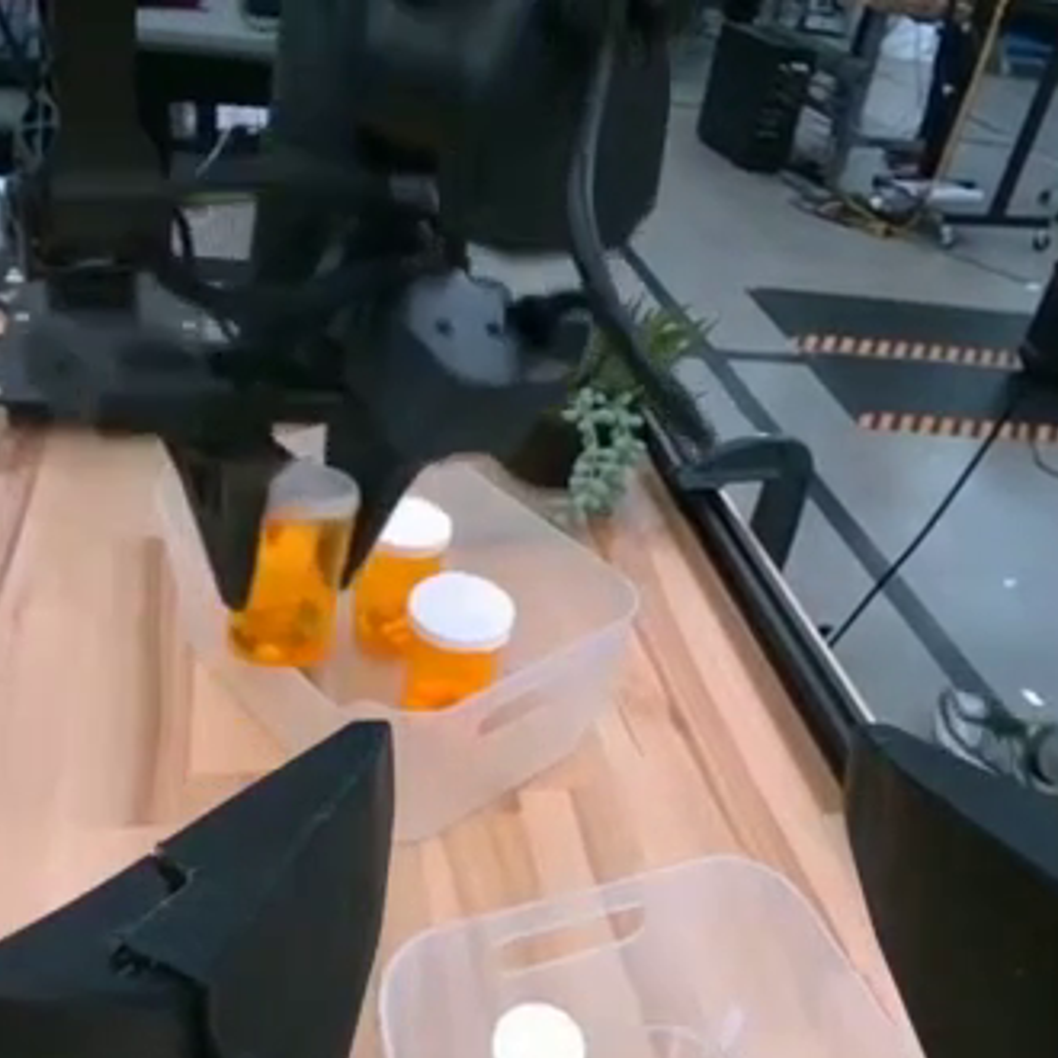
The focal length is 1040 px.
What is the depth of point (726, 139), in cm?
487.6
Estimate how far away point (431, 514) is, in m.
0.49
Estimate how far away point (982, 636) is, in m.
2.11
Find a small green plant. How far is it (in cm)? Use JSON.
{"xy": [601, 411], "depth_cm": 62.9}
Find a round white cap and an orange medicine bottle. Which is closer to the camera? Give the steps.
Round white cap: at (537, 1040), depth ≈ 29.7 cm
Orange medicine bottle: at (408, 549), depth ≈ 47.7 cm
Comparison: 29.7 < 47.7
Closer to the camera: round white cap
